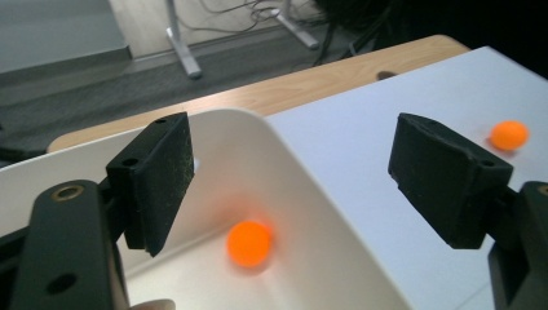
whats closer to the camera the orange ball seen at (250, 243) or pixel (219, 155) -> Pixel (219, 155).
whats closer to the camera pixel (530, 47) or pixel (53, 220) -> Pixel (53, 220).
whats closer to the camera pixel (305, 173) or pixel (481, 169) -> Pixel (481, 169).
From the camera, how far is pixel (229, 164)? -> Estimated at 23 cm.
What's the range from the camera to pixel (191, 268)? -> Approximately 26 cm.
